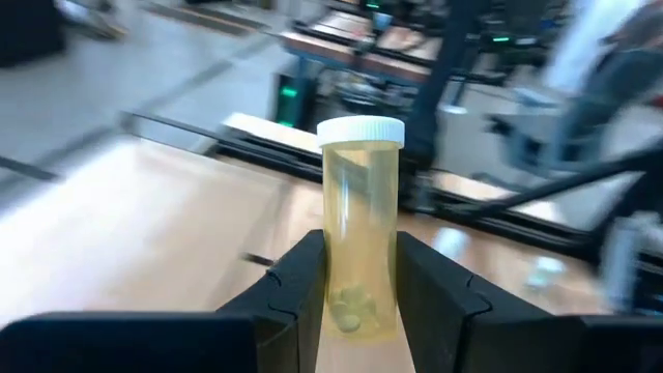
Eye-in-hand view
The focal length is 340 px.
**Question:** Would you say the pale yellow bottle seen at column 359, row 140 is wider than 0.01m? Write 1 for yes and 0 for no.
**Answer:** 1

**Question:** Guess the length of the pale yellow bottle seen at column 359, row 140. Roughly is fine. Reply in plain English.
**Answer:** The object referred to as the pale yellow bottle seen at column 359, row 140 is roughly 0.06m long.

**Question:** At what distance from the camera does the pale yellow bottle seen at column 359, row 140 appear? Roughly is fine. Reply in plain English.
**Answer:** The photo places the pale yellow bottle seen at column 359, row 140 at a depth of 0.09m.

